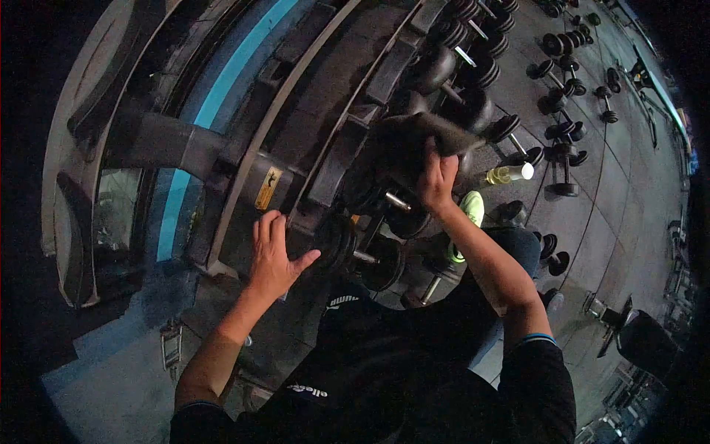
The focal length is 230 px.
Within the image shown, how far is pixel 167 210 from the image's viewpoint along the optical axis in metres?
0.771

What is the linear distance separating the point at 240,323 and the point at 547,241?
1.154 meters

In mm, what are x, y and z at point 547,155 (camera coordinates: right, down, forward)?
(985, -365, 818)

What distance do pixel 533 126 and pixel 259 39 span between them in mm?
1380

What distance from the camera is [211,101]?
0.706 metres

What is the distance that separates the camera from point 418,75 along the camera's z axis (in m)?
0.506

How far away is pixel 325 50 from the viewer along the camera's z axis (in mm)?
492

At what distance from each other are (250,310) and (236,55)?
97.9 cm

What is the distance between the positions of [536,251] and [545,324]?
744mm

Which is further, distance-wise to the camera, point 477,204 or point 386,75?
point 477,204

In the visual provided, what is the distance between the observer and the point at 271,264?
34.9 cm

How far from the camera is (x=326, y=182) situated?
0.377 meters

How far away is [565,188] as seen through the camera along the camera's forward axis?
0.825 m

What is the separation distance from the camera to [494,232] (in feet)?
2.732

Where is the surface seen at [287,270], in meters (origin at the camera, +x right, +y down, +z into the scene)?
(-0.111, 0.071, 0.358)

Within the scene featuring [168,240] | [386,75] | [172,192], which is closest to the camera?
[386,75]

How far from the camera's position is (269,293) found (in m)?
0.344

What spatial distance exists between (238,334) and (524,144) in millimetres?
1274

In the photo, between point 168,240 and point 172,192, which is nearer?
point 172,192

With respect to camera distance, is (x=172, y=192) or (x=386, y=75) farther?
(x=172, y=192)

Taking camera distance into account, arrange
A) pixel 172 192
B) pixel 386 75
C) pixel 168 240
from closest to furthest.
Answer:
1. pixel 386 75
2. pixel 172 192
3. pixel 168 240

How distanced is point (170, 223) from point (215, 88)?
64.8 centimetres

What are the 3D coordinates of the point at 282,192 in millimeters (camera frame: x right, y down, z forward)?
(-135, -63, 404)
